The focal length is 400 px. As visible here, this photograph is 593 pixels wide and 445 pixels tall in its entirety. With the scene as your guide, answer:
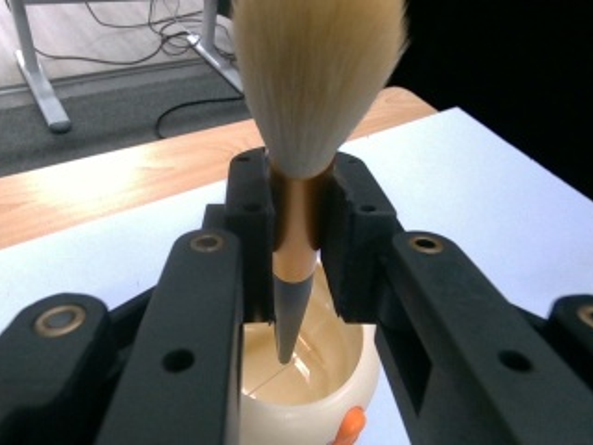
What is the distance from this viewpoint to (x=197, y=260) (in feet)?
0.24

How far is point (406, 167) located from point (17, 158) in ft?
3.96

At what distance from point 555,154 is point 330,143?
1261 mm

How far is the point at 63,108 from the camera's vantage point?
1377mm

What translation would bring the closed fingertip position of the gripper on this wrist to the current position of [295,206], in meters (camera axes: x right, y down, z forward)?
(0.002, 0.001, -0.005)

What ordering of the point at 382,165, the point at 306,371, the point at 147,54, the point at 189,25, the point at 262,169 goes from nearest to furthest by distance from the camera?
the point at 262,169 < the point at 306,371 < the point at 382,165 < the point at 147,54 < the point at 189,25

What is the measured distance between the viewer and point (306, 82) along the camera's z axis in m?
0.08

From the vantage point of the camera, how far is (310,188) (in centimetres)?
10.0

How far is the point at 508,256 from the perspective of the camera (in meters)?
0.41

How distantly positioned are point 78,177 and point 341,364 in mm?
292

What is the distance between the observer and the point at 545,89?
1119mm

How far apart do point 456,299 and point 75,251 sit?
0.29 meters

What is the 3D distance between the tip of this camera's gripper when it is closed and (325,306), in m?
0.14

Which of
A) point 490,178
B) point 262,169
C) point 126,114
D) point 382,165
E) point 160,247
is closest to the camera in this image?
point 262,169

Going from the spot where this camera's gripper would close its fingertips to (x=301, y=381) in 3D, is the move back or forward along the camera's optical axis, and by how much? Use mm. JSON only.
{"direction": "forward", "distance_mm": 145}

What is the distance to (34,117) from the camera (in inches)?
51.47

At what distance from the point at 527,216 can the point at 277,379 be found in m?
0.35

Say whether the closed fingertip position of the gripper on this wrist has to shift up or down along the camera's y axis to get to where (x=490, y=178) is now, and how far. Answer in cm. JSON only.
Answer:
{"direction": "up", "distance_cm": 4.8}

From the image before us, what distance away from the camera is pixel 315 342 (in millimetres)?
249

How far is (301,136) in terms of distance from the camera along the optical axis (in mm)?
88

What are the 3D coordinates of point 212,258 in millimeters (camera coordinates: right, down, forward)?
(-16, 7, 74)

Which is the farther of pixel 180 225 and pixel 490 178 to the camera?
pixel 490 178

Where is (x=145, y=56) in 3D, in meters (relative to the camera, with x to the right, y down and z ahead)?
(-0.679, -0.746, 1.761)

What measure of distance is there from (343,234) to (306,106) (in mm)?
29

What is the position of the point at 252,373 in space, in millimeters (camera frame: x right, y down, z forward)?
(-28, 95, 251)

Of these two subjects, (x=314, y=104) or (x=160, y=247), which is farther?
(x=160, y=247)

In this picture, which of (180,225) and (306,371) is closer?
(306,371)
